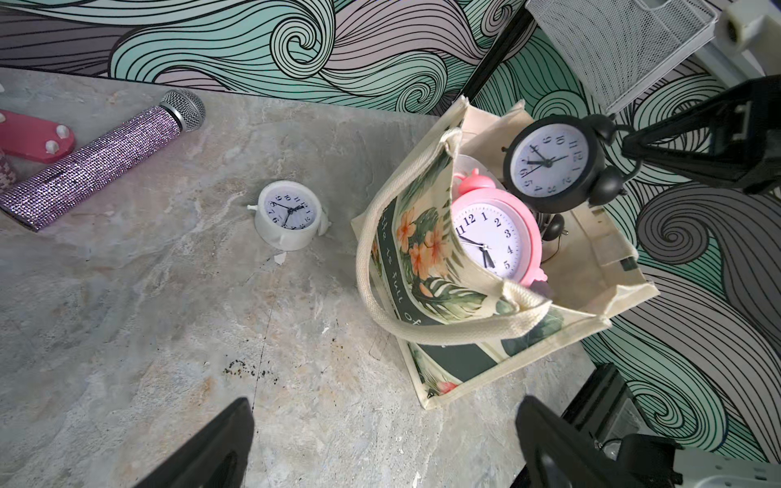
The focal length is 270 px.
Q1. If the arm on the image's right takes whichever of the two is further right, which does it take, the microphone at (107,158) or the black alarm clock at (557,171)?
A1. the black alarm clock

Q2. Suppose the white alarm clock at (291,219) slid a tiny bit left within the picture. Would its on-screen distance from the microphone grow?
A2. no

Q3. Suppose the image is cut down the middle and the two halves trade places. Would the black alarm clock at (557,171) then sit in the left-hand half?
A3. yes

